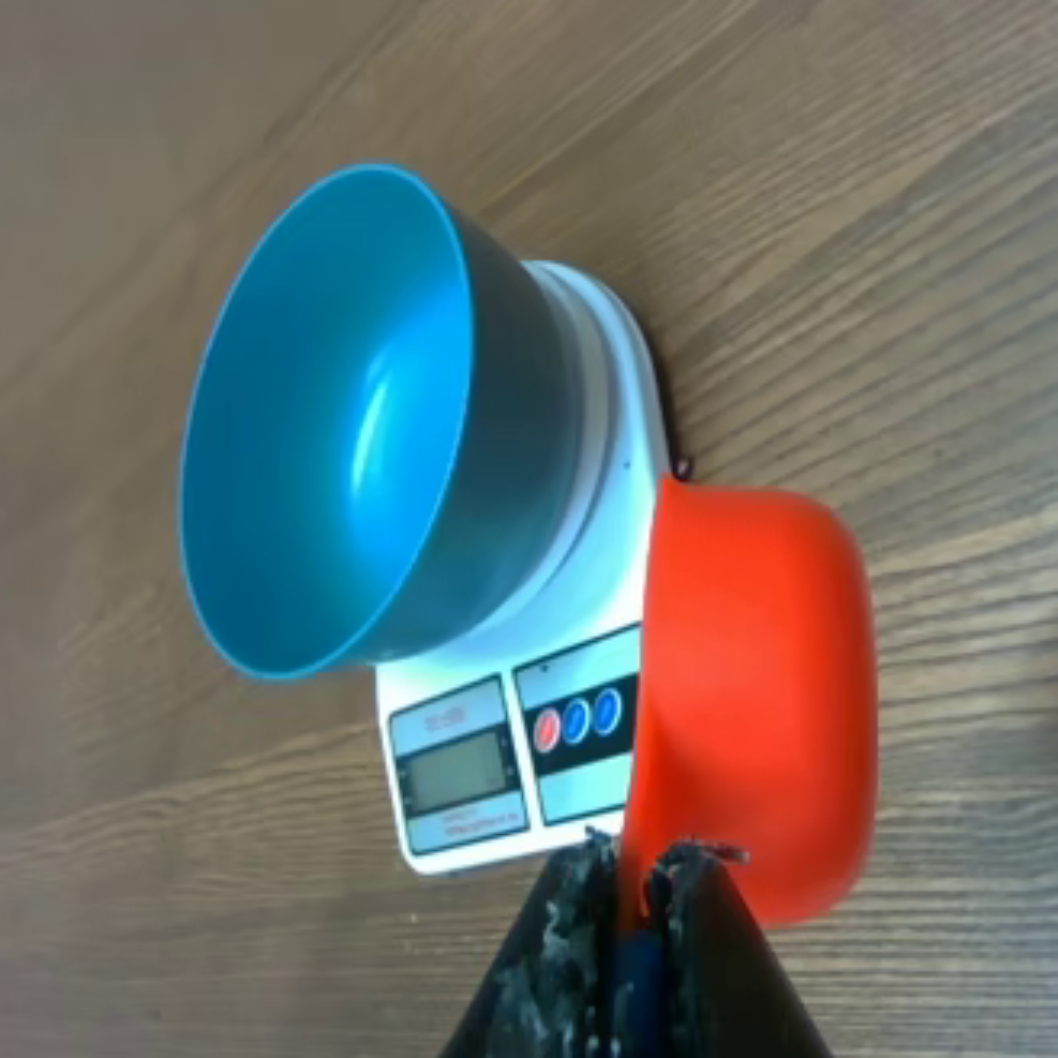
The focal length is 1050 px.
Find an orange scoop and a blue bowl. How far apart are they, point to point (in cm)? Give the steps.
Orange scoop: at (757, 647), depth ≈ 12.5 cm
Blue bowl: at (387, 403), depth ≈ 40.9 cm
Gap in the image plane ≈ 13.5 cm
Depth gap = 40.9 - 12.5 = 28.4 cm
Distance = sqrt(gap in the image plane^2 + depth gap^2) = sqrt(13.5^2 + 28.4^2) = 31.4 cm
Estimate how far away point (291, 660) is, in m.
0.340
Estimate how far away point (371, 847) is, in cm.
44.1
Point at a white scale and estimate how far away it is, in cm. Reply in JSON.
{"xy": [506, 709], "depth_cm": 37.2}
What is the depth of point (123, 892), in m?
0.574
